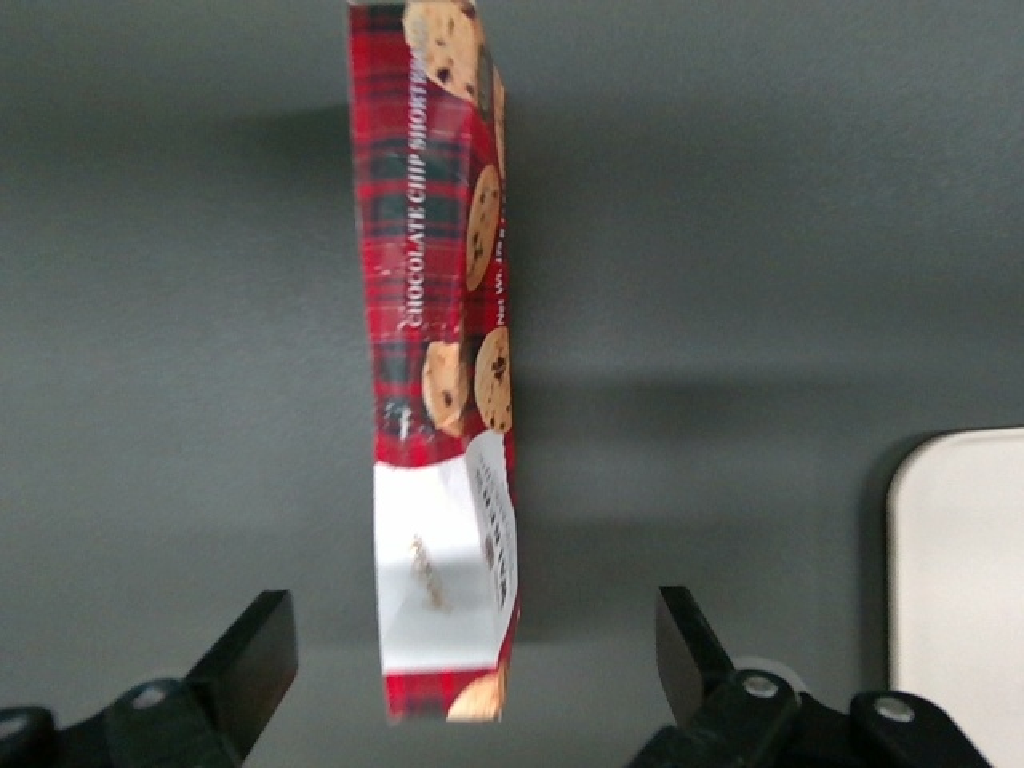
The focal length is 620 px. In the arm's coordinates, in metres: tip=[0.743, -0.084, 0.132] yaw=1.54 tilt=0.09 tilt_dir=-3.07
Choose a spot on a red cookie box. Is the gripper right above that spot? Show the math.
Red cookie box: at (436, 386)
Where the gripper would land: (480, 542)
Gap right in the picture ≈ -0.013 m
Gap up in the picture ≈ 0.052 m
Picture right, in the arm's axes = (cos(yaw), sin(yaw)) = (cos(1.54), sin(1.54)) = (0.031, 1.000)
Picture up, in the arm's axes = (-sin(yaw), cos(yaw)) = (-1.000, 0.031)
Move = gap right × picture right + gap up × picture up = -0.013 × (0.031, 1.000) + 0.052 × (-1.000, 0.031) = (-0.052, -0.011) m
Target = tip + move = (0.743, -0.084) + (-0.052, -0.011) = (0.691, -0.095) m
Distance to move = √((-0.052)² + (-0.011)²) = 0.053 m
Lined up (within 0.02 m)? 0.053 ≥ 0.02, so no
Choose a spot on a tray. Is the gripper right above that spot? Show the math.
Tray: at (960, 594)
Where the gripper would land: (480, 542)
Gap right in the picture ≈ 0.217 m
Gap up in the picture ≈ -0.052 m
Picture right, in the arm's axes = (cos(yaw), sin(yaw)) = (cos(1.54), sin(1.54)) = (0.031, 1.000)
Picture up, in the arm's axes = (-sin(yaw), cos(yaw)) = (-1.000, 0.031)
Move = gap right × picture right + gap up × picture up = 0.217 × (0.031, 1.000) + (-0.052) × (-1.000, 0.031) = (0.059, 0.215) m
Target = tip + move = (0.743, -0.084) + (0.059, 0.215) = (0.802, 0.131) m
Distance to move = √(0.059² + 0.215²) = 0.223 m
Lined up (within 0.02 m)? 0.223 ≥ 0.02, so no
